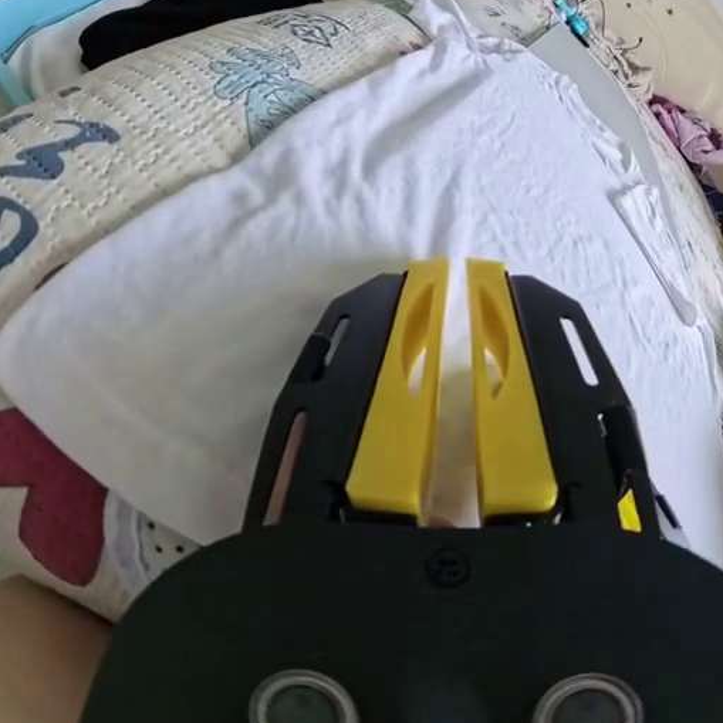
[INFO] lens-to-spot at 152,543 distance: 10.4 cm
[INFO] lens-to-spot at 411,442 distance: 7.6 cm
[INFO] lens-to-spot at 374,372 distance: 8.9 cm
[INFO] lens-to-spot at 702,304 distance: 50.1 cm
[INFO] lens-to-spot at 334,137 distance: 18.5 cm
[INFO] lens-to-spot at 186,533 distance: 10.6 cm
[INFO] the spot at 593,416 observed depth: 7.1 cm
